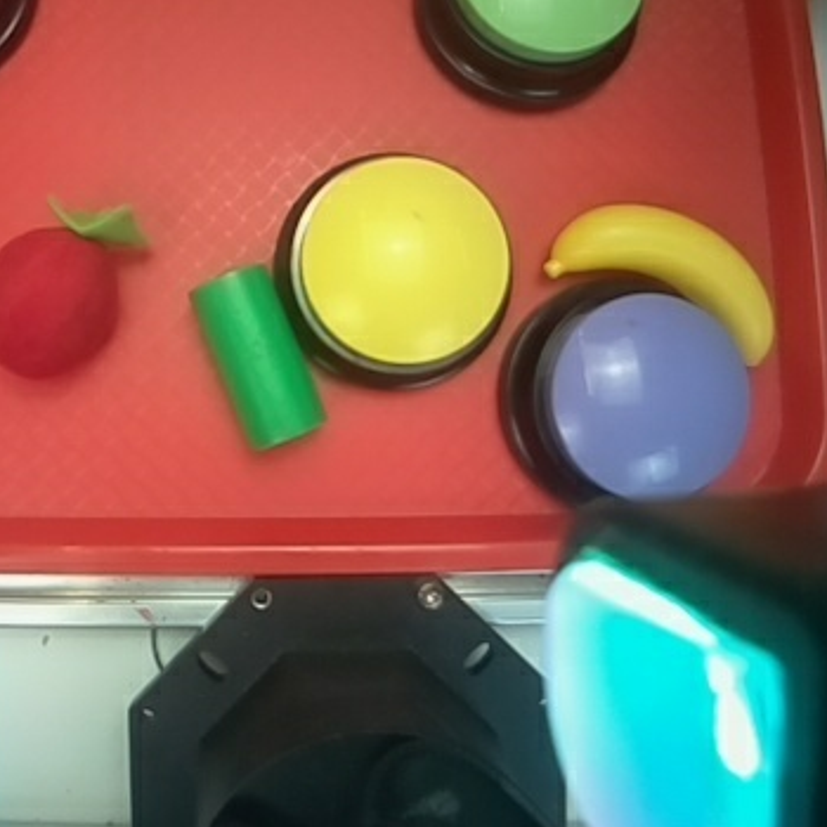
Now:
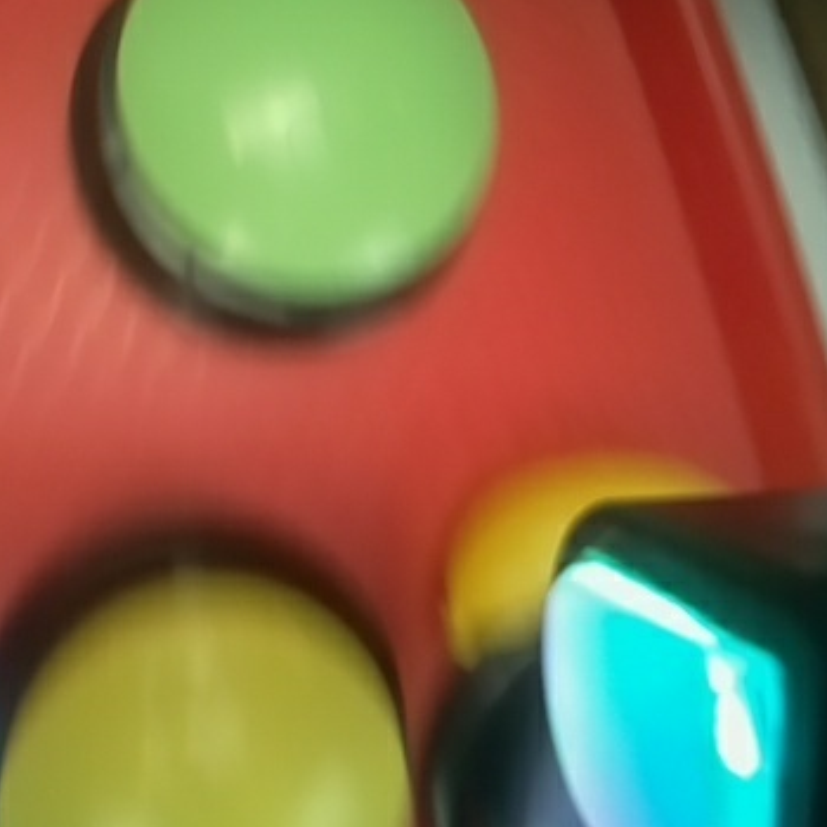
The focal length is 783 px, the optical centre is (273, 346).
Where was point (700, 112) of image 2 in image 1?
[778, 54]
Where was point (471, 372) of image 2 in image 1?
[599, 156]
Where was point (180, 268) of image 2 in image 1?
[461, 32]
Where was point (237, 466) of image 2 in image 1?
[454, 155]
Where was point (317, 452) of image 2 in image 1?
[499, 164]
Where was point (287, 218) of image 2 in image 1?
[521, 13]
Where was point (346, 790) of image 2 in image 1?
[473, 263]
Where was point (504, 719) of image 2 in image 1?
[563, 305]
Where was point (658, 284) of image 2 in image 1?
[730, 150]
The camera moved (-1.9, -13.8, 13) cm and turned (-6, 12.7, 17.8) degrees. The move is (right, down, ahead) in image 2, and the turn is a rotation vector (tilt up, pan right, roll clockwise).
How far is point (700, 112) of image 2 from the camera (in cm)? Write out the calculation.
Same point in image 1: (778, 54)
Lens distortion: too large to triangulate
Estimated depth ≈ 18.2 cm
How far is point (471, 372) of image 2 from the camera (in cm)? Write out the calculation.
Same point in image 1: (599, 156)
Lens distortion: small
With the camera's turn undone = (599, 156) rotated by (6, -12.7, -17.8) degrees = (337, 17)
Parallax in y = 17 - 372 = -355 px
Pixels from centre = 17 - 346 = -329 px
Depth = (focal length · move down - pixels from centre · move ahead) / parallax = (783 · (-13.8) - (-329) · 13) / (-355) = (-10805.4 - (-4277)) / (-355) = -6528.4 / (-355) = 18.4 cm
